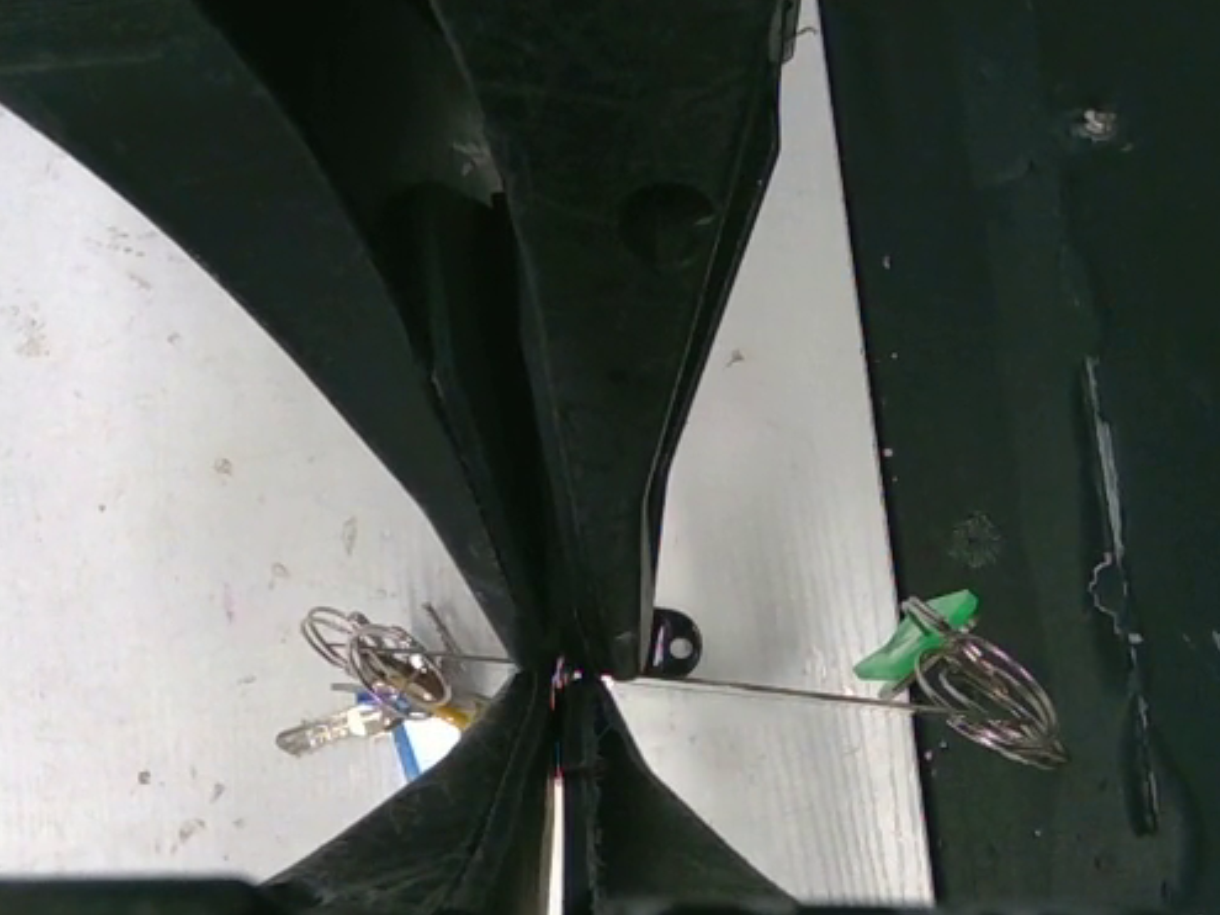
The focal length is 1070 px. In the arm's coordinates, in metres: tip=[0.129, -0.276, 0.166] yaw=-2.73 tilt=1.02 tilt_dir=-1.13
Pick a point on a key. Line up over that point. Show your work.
Key: at (368, 718)
Going straight down, the gripper lands at: (611, 709)
Gap right in the image ≈ -0.071 m
Gap up in the image ≈ -0.004 m
Image right, in the arm's axes = (cos(yaw), sin(yaw)) = (cos(-2.73), sin(-2.73)) = (-0.916, -0.400)
Image up, in the arm's axes = (-sin(yaw), cos(yaw)) = (0.400, -0.916)
Move = gap right · image right + gap up · image up = -0.071 · (-0.916, -0.400) + (-0.004) · (0.400, -0.916) = (0.063, 0.032) m
New position = tip + move = (0.129, -0.276) + (0.063, 0.032) = (0.192, -0.244) m
Distance to move = √(0.063² + 0.032²) = 0.071 m
Already lined up (within 0.02 m)? 0.071 ≥ 0.02, so no
